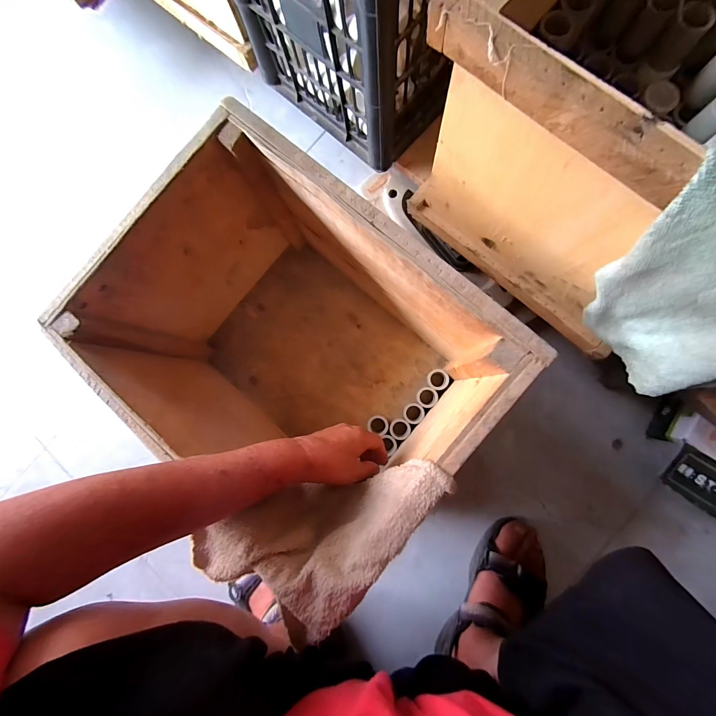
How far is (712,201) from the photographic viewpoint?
0.576 ft

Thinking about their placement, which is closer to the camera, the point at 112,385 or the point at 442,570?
the point at 112,385

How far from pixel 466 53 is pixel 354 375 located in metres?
0.408

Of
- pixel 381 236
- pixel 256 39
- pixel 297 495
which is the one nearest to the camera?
pixel 381 236

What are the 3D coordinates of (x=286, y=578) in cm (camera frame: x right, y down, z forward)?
(-5.9, 18.4, 26.4)

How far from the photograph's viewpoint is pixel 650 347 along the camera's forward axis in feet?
0.904

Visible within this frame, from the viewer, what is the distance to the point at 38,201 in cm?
56.0

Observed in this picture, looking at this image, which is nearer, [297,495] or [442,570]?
[297,495]

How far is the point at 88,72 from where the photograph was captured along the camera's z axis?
0.624 m

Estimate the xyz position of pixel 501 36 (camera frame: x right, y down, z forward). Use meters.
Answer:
(0.089, -0.199, 0.195)

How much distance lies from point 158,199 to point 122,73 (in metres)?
0.592

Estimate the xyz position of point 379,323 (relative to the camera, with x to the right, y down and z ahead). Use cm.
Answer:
(3.7, -5.9, 53.6)

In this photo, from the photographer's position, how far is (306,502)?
0.328 metres

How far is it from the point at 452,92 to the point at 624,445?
539mm

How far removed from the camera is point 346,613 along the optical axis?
26.2 cm

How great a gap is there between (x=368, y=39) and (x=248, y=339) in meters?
0.421

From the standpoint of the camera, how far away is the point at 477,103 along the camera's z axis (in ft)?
0.831

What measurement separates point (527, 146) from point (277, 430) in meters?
0.476

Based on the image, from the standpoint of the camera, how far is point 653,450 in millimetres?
475

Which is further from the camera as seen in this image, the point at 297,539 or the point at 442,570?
the point at 442,570

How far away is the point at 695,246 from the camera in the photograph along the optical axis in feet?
0.643

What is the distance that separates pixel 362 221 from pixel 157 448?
28.1cm

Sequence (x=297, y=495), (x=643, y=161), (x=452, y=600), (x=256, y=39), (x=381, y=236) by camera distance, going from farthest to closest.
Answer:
(x=452, y=600)
(x=256, y=39)
(x=297, y=495)
(x=381, y=236)
(x=643, y=161)
